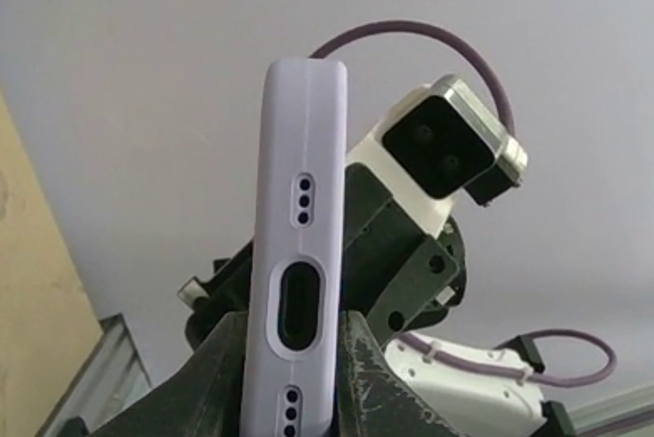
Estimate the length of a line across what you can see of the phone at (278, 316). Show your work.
True size ≈ 1.2 cm
Edges: (247, 315), (336, 320)
Size in the image = √((336 - 247)² + (320 - 315)²) = 89 px
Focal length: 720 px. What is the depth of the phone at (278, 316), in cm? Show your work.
Distance from the camera = focal length × true size / size in the image = 720 × 1.2 / 89 = 9.7 cm
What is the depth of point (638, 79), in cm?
77.2
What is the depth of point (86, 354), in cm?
71.7
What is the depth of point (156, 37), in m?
0.745
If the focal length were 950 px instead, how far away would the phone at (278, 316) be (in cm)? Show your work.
Distance from the camera = focal length × true size / size in the image = 950 × 1.2 / 89 = 12.8 cm
